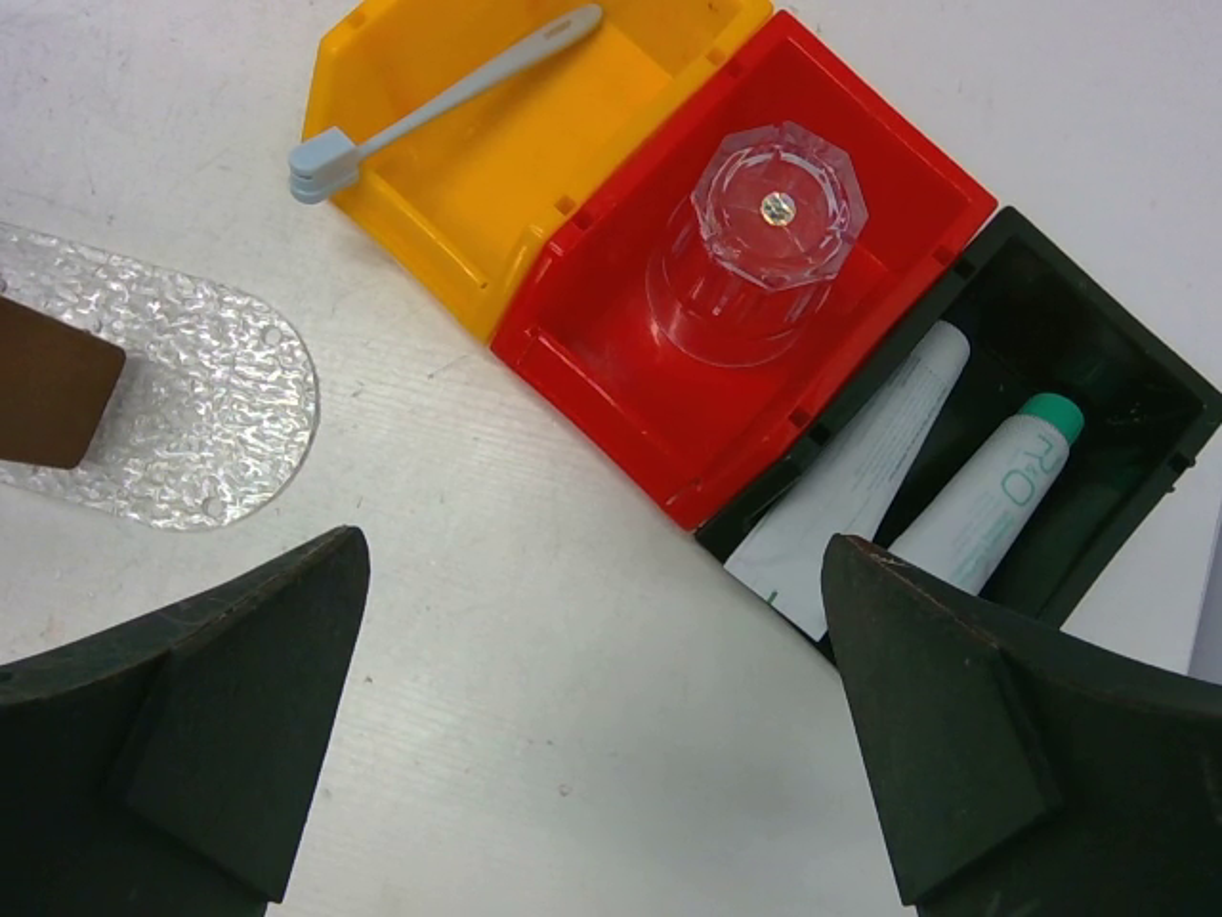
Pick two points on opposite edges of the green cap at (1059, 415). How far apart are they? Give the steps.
Real size ≈ 2.4 cm
Endpoints: (1032, 399), (1081, 428)
Size in the image = √((1081 - 1032)² + (428 - 399)²) = 57 px
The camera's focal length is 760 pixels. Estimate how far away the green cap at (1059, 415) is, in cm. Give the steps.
Distance = focal length · real size / size in the image = 760 · 2.4 / 57 = 32.0 cm
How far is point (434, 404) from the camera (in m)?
0.359
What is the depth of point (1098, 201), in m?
0.384
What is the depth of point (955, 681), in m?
0.093
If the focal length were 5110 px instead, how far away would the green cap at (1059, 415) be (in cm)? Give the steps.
Distance = focal length · real size / size in the image = 5110 · 2.4 / 57 = 215.2 cm
